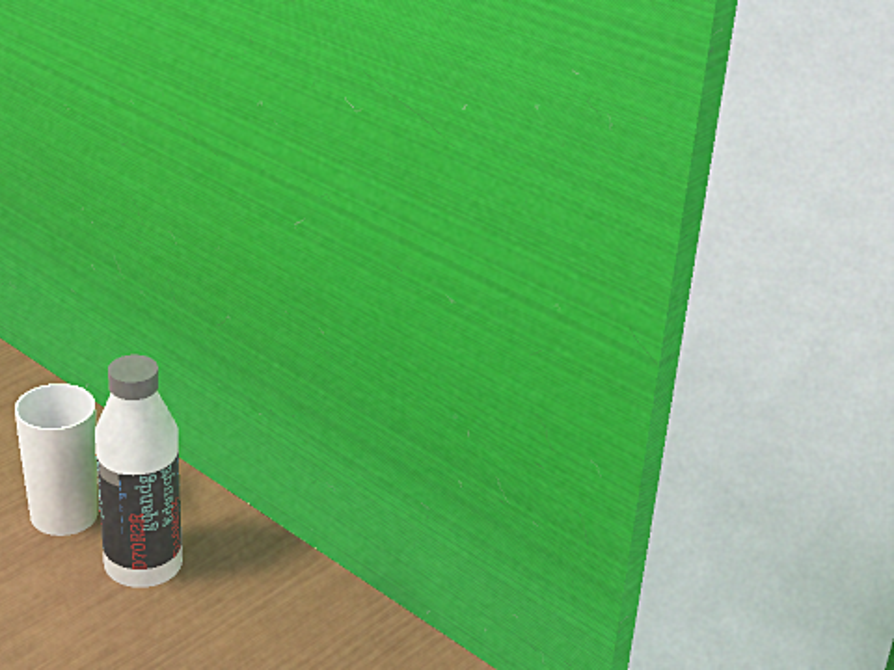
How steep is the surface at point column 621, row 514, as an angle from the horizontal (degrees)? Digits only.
90
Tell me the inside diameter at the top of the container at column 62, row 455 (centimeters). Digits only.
4.9
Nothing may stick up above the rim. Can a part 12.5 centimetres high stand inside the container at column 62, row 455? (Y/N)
N
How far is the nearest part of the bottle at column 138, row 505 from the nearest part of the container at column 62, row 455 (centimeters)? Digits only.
2.3
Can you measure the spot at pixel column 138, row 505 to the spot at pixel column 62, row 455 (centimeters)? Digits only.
7.2
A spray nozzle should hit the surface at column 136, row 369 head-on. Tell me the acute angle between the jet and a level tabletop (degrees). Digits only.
90
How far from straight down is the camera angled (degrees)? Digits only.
58
